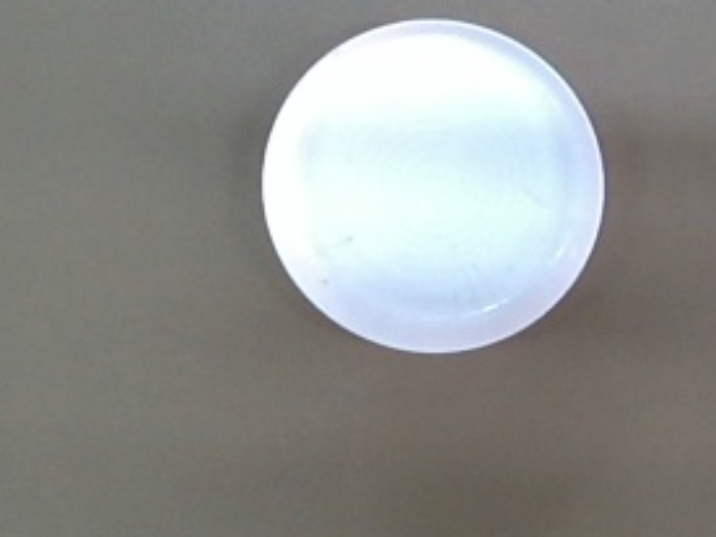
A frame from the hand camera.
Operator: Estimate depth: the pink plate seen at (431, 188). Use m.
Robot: I'd say 0.554 m.
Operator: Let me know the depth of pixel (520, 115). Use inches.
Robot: 21.0 in from the camera.
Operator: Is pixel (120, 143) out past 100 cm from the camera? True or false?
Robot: false
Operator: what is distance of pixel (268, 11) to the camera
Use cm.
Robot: Approximately 54.6 cm.
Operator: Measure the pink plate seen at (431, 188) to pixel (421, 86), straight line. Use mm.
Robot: Around 56 mm, point to point.
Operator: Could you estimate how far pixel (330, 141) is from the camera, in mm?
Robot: Estimated at 552 mm.
